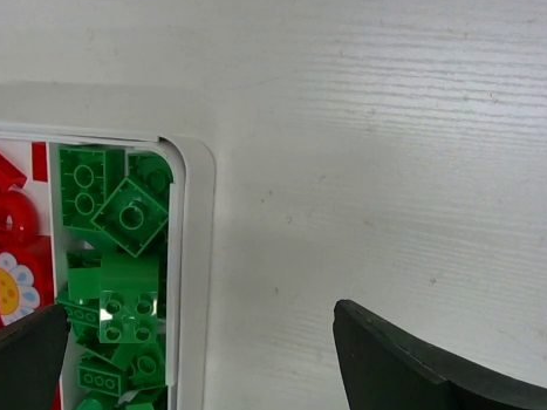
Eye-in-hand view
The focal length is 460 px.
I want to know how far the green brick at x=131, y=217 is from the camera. Approximately 0.255 m.
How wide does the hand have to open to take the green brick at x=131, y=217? Just about 0.033 m.
